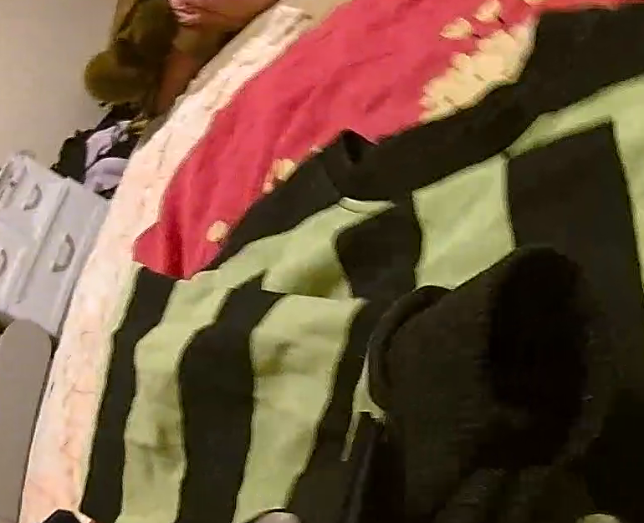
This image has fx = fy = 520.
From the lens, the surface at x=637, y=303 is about 0.117 m away.
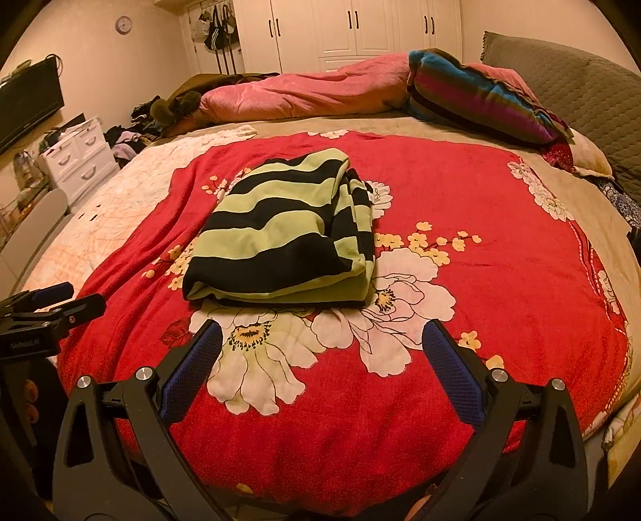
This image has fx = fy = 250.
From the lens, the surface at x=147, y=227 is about 0.383 m away.
